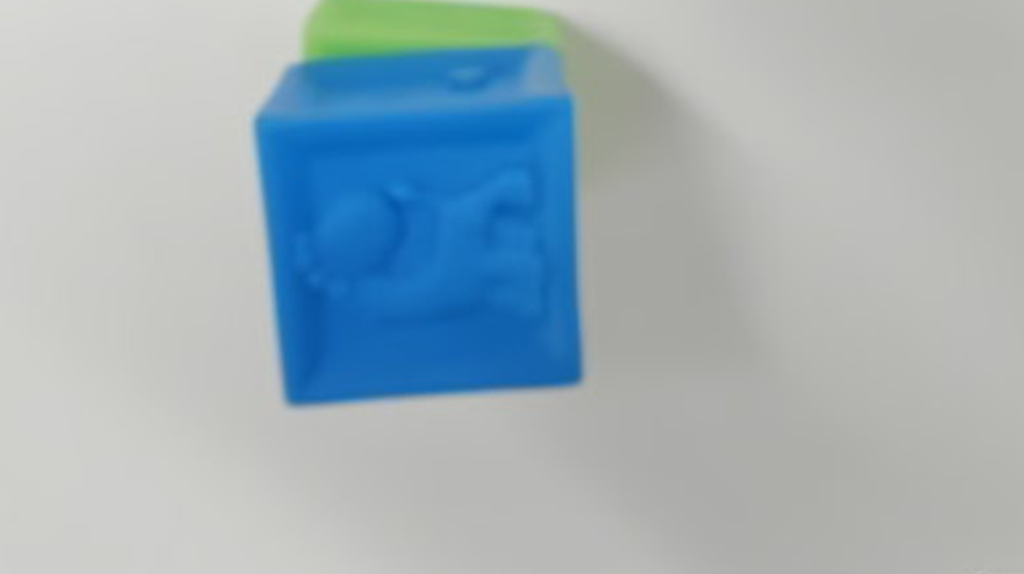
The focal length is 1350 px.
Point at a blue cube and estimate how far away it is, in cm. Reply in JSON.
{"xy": [416, 175], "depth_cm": 23.1}
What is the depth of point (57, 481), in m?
0.359
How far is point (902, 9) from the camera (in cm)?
32.3
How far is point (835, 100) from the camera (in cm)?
32.9
